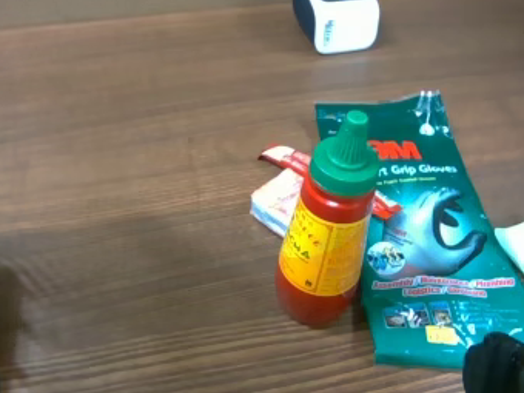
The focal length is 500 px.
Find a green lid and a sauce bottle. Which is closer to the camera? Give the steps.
Green lid: at (345, 159), depth: about 28.6 cm
Sauce bottle: at (321, 256), depth: about 32.6 cm
Comparison: 28.6 < 32.6
Closer: green lid
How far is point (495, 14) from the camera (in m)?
0.750
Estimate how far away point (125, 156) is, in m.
0.515
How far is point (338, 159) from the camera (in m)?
0.287
